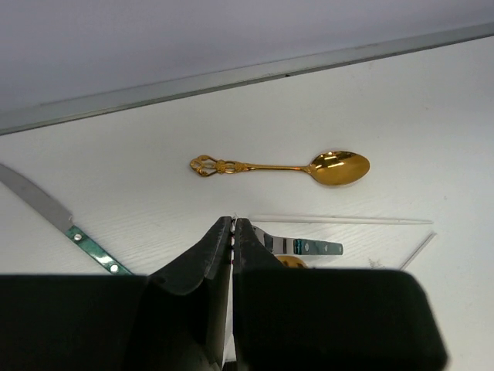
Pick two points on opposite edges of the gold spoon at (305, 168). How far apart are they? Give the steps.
Real span: about 20.1 cm
Opposite edges: (192, 168), (369, 168)
Apparent span = 369 - 192 = 177 px
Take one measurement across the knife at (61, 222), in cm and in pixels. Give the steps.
Real span: about 1.8 cm
Opposite edges: (57, 228), (70, 213)
Apparent span = sqrt((70 - 57)^2 + (228 - 213)^2) = 20 px
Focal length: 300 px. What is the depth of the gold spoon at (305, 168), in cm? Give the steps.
Depth = focal length * real span / apparent span = 300 * 20.1 / 177 = 34.1 cm
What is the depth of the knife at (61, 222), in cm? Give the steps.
Depth = focal length * real span / apparent span = 300 * 1.8 / 20 = 27.0 cm
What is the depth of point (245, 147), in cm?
35.5
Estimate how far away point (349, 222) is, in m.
0.353
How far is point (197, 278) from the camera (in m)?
0.077
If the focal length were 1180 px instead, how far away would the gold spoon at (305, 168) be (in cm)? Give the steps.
Depth = focal length * real span / apparent span = 1180 * 20.1 / 177 = 134.0 cm
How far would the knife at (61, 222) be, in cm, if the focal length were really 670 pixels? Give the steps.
Depth = focal length * real span / apparent span = 670 * 1.8 / 20 = 60.3 cm
